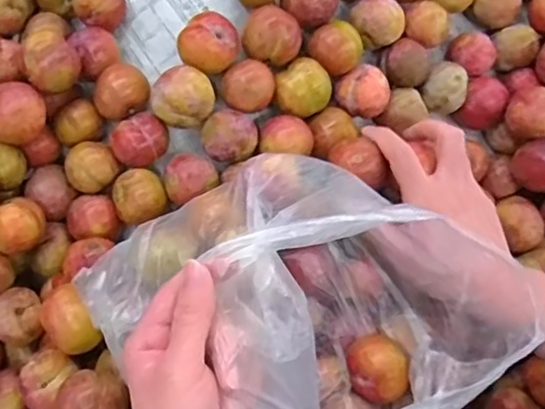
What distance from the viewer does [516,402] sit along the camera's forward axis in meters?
0.49

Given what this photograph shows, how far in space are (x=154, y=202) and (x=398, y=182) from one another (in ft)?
0.60

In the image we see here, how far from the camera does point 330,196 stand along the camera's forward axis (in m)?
0.45

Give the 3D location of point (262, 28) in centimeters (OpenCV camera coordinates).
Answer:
(-0.8, -14.1, 48.7)

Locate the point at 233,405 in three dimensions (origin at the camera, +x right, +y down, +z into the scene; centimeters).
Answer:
(-2.1, 10.8, 33.4)

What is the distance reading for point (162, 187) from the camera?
1.540ft

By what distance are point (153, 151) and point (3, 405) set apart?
0.708ft

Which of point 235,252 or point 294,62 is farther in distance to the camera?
point 294,62

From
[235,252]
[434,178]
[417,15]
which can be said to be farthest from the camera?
[417,15]

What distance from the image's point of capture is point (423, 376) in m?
0.42

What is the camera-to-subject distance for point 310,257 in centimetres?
47.2

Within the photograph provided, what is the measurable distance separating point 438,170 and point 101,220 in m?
0.26

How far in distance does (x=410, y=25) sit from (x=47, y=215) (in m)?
0.34

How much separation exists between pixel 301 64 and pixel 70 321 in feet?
0.87

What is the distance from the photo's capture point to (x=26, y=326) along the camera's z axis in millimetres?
451

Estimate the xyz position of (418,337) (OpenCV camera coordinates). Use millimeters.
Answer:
(108, 98, 469)

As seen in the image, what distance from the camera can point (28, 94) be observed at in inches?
17.79

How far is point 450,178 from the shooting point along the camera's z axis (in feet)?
1.53

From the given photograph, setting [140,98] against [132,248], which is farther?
[140,98]

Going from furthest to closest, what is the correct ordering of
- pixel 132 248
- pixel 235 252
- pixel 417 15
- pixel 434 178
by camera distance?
pixel 417 15 > pixel 434 178 > pixel 132 248 > pixel 235 252

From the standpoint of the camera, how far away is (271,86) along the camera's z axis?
1.599ft

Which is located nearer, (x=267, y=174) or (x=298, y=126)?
(x=267, y=174)

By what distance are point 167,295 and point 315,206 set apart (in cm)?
13.2
